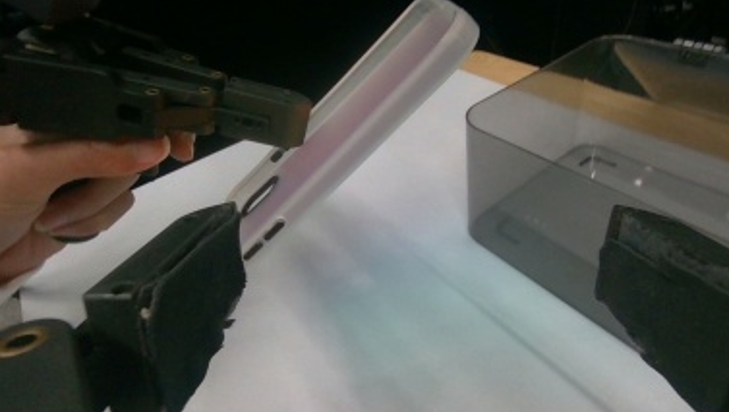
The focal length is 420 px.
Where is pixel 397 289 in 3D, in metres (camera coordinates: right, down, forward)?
(0.023, 0.057, 0.290)

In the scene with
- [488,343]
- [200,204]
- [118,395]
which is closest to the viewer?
[118,395]

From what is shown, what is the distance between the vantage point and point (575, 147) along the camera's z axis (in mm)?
377

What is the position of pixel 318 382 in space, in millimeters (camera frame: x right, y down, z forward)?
(-27, 104, 250)

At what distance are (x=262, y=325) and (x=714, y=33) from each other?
195.2 cm

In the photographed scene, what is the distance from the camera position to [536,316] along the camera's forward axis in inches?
10.13

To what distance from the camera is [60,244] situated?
22.5 centimetres

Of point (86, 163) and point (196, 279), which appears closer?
point (196, 279)

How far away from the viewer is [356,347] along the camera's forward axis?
0.262 meters

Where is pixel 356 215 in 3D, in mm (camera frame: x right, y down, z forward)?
(-6, 8, 352)

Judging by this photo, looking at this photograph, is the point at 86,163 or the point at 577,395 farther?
the point at 577,395

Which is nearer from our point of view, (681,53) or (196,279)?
(196,279)

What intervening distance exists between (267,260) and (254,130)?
0.157 m

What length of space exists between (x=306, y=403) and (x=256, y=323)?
70 millimetres

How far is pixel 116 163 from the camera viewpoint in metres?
0.181

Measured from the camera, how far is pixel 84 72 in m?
0.159

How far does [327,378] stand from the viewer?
25.1 cm

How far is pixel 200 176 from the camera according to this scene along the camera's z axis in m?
0.435

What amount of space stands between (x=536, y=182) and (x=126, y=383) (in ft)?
0.700

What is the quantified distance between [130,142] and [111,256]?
0.748 feet

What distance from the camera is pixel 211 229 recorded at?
0.079 m

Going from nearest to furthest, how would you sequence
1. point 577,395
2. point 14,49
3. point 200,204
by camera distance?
point 14,49 → point 577,395 → point 200,204

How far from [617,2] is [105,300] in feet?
5.281
